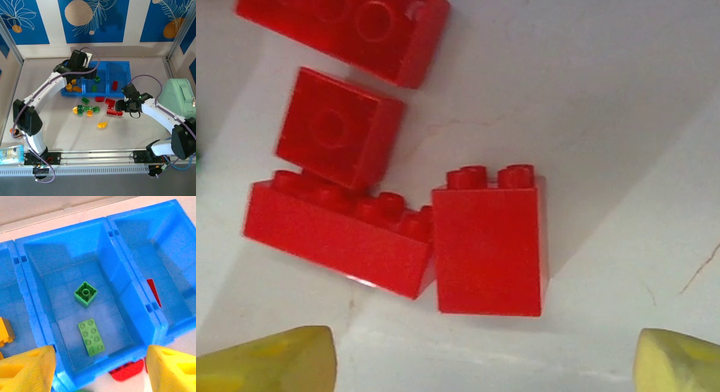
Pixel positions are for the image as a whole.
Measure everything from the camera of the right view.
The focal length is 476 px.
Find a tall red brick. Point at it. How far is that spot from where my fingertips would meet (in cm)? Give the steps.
Where the fingertips would meet: at (486, 350), depth ≈ 9.4 cm
Tall red brick: at (488, 241), depth ≈ 13.8 cm
Forward = object depth - fingertip depth = 13.8 - 9.4 = 4.4 cm
Right of the fingertips ≈ 0.1 cm
Down from the fingertips ≈ -1.6 cm
Total distance = √(forward² + right² + down²) = √(4.4² + 0.1² + (-1.6)²) = 4.7 cm
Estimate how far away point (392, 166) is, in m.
0.176
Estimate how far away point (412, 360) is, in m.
0.183
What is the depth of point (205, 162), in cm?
19.3
